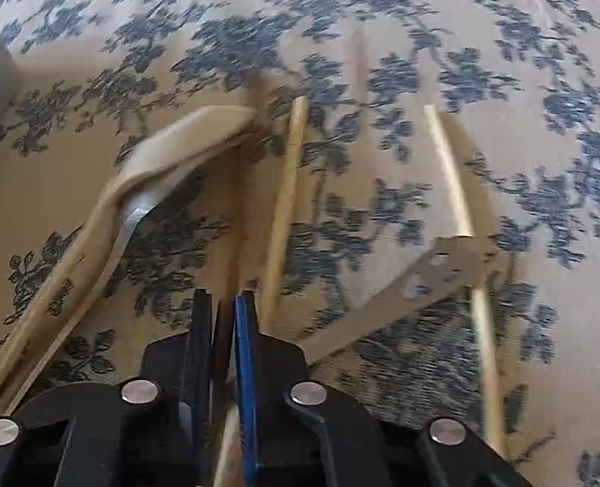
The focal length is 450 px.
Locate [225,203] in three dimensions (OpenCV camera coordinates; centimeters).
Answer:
(-2.7, -1.4, 15.9)

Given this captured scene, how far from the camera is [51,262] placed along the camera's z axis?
14.3cm

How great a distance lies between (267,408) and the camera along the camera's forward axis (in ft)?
0.271

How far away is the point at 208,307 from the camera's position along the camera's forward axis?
0.368ft

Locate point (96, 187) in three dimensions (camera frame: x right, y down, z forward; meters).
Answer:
(-0.078, -0.021, 0.159)

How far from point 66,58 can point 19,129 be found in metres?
0.052

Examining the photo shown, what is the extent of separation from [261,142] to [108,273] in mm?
79

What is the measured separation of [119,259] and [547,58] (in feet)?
0.822

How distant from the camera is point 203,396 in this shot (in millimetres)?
85

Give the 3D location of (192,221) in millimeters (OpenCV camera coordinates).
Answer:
(-38, -8, 155)

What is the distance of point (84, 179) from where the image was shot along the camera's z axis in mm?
161

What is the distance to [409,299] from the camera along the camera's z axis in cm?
14.4

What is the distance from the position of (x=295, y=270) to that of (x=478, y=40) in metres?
0.176

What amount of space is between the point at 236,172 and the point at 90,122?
0.073 meters

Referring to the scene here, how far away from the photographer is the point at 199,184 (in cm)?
16.2

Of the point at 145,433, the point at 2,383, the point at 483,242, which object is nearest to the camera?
the point at 145,433

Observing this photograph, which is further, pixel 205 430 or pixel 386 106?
pixel 386 106

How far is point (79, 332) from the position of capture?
0.433ft

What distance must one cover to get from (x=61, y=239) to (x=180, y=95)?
0.083 m

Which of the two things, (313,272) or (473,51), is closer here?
(313,272)

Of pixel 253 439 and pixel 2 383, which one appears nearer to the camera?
pixel 253 439

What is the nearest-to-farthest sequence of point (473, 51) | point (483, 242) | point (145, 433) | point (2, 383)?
point (145, 433)
point (2, 383)
point (483, 242)
point (473, 51)

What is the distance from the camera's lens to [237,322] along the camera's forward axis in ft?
0.362
